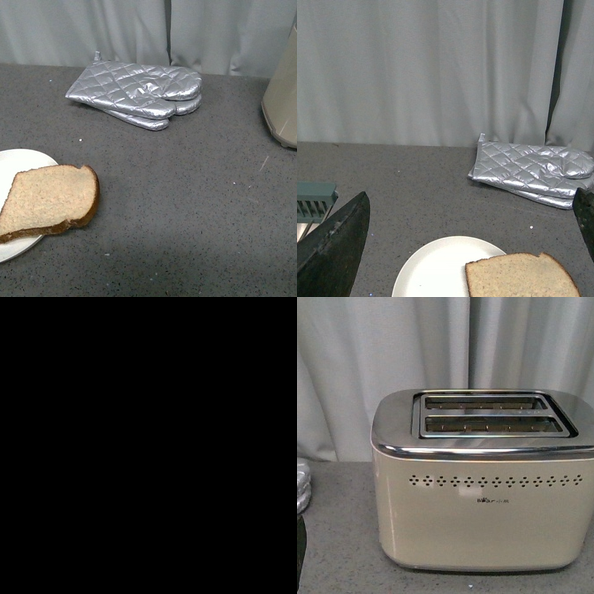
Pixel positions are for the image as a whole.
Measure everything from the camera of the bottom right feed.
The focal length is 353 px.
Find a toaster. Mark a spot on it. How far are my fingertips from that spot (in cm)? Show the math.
Where the fingertips would meet: at (442, 525), depth: about 10.0 cm
Toaster: at (493, 482), depth: about 34.0 cm
Ahead = object depth - fingertip depth = 34.0 - 10.0 = 24.0 cm
Right of the fingertips: about 6.8 cm
Down from the fingertips: about 1.3 cm
Total distance = sqrt(ahead^2 + right^2 + down^2) = sqrt(24.0^2 + 6.8^2 + 1.3^2) = 25.0 cm
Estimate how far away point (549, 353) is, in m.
0.556
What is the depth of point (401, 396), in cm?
43.5
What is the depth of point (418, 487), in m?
0.349
